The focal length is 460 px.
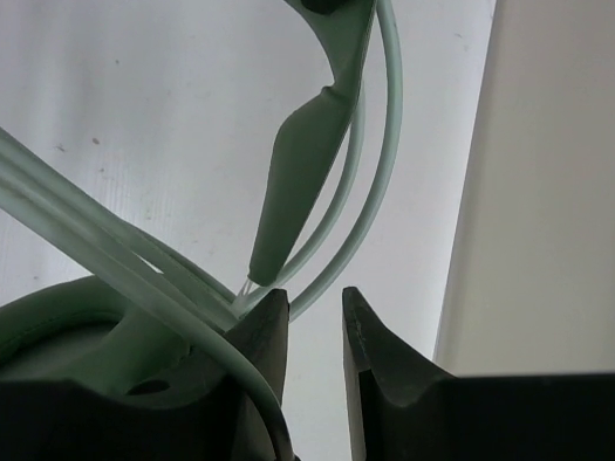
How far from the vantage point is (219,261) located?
478 millimetres

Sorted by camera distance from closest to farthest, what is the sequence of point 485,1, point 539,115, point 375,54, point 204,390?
point 204,390 → point 375,54 → point 539,115 → point 485,1

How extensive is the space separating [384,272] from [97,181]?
0.359 metres

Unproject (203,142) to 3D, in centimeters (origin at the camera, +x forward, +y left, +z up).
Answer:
(45.3, 10.0, 8.5)

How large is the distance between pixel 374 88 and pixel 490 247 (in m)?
0.280

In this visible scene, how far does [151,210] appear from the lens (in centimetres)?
43.6

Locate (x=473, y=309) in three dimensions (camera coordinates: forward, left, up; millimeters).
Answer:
(662, -243, -116)

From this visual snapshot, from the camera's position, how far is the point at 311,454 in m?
0.580

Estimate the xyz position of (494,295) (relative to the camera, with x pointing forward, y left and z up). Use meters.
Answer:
(0.633, -0.263, -0.091)

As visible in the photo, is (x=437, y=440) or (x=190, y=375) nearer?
(x=437, y=440)

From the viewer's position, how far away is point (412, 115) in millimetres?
594

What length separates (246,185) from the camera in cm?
48.3

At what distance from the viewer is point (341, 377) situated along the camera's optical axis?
59.1 centimetres

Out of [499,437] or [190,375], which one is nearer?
[499,437]

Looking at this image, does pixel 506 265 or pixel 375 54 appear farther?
pixel 506 265

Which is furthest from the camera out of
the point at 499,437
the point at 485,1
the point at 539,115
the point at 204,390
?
the point at 485,1

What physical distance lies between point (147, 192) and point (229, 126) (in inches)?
4.03

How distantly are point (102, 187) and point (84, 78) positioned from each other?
0.091m

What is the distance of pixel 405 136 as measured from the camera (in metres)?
0.592

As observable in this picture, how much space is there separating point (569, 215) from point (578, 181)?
0.042 m

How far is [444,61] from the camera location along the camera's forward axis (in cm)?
61.2

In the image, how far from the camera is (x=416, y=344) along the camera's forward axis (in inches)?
26.04

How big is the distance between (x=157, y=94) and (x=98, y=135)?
0.208 feet
